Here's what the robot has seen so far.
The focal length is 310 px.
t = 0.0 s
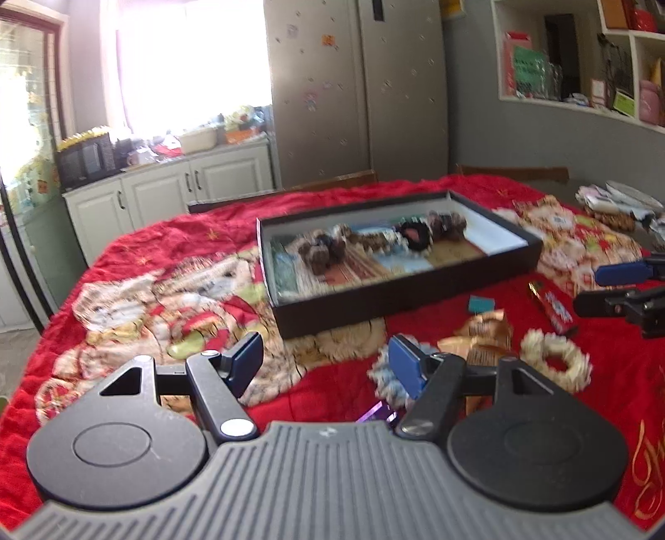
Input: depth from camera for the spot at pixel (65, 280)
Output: Roughly 1.520 metres from the viewpoint.
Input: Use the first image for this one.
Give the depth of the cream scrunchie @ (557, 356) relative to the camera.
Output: 0.202 metres.
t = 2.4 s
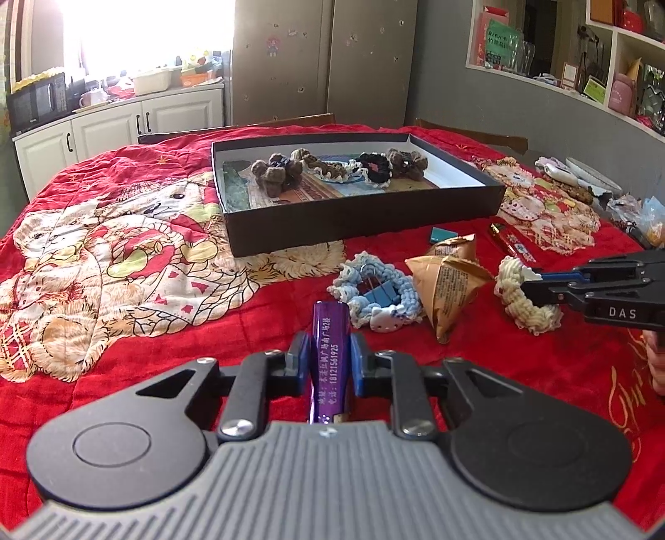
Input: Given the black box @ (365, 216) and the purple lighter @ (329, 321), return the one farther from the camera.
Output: The black box, I'd say.
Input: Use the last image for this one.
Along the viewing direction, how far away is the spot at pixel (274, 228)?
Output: The depth is 0.241 metres.
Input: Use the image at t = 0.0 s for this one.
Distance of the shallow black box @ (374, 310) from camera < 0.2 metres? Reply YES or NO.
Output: NO
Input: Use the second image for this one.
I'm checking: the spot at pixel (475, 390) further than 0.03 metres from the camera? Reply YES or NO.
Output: YES
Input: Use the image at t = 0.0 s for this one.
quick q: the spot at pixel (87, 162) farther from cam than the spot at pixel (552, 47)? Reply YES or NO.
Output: YES
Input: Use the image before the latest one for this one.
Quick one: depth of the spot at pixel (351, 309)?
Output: Close to 0.271 metres.
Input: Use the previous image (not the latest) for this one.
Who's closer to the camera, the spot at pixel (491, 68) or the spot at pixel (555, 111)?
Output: Closer: the spot at pixel (555, 111)
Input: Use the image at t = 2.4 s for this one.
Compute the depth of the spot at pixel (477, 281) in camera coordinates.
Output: I'd say 0.184 metres.
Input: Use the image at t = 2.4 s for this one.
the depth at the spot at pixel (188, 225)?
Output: Approximately 0.277 metres.
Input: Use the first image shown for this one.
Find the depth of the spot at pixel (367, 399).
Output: Depth: 0.207 metres.
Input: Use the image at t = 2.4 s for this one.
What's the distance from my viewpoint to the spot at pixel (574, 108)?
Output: It's roughly 0.721 metres from the lens.
